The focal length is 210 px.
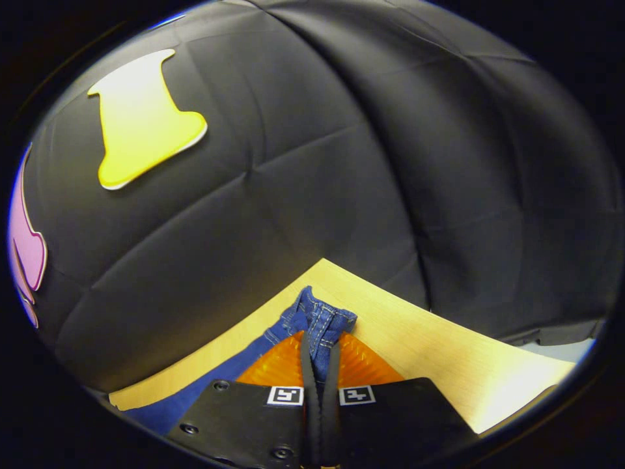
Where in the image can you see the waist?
(321,319)

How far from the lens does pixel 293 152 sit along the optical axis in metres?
0.29

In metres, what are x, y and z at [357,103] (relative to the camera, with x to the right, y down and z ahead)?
(0.085, -0.290, 0.327)

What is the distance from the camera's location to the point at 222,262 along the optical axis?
0.27 metres

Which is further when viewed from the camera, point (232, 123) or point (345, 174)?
point (345, 174)

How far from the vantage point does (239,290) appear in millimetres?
300

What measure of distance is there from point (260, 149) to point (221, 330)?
13.17 inches

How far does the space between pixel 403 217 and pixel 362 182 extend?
0.17 meters

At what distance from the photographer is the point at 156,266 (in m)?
0.22

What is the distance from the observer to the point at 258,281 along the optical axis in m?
0.31

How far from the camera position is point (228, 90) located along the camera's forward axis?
20.8 centimetres

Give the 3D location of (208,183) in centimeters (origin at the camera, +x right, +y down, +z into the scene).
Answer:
(-13.2, -7.4, 23.3)

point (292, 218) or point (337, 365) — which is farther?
point (292, 218)

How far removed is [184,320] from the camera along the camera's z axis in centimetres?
25.6

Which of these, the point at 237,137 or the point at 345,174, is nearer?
the point at 237,137

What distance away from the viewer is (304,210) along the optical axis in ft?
1.06

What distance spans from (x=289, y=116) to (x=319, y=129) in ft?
0.19

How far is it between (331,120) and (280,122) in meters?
0.10
